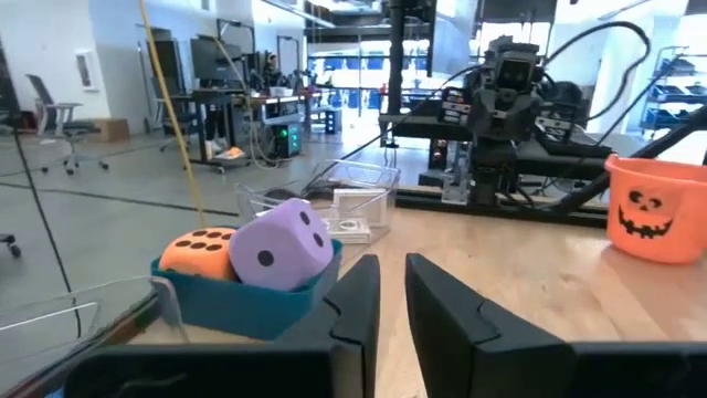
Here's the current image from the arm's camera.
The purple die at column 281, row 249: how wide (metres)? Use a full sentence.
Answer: To grasp the purple die at column 281, row 249, the gripper must open about 0.104 m.
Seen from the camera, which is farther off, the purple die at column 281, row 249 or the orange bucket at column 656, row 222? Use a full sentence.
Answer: Ranking the purple die at column 281, row 249 and the orange bucket at column 656, row 222 by depth, the farther comes out as the orange bucket.
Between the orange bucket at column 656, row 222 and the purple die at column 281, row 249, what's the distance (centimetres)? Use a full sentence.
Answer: The real-world distance between the orange bucket at column 656, row 222 and the purple die at column 281, row 249 is approximately 52.2 cm.
